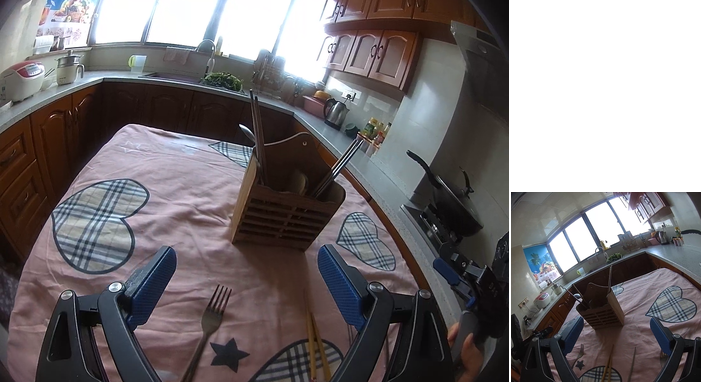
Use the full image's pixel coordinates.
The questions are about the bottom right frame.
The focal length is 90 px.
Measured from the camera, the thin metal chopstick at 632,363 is 0.17 metres away.
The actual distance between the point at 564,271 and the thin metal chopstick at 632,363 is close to 2.66 metres.
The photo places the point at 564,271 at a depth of 2.40 metres.
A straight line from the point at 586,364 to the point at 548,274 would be 2.31 metres long.
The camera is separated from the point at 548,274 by 1.94 metres.
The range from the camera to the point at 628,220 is 1.57 metres.
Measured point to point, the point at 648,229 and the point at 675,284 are 1.85 metres apart.
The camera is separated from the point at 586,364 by 0.22 metres.
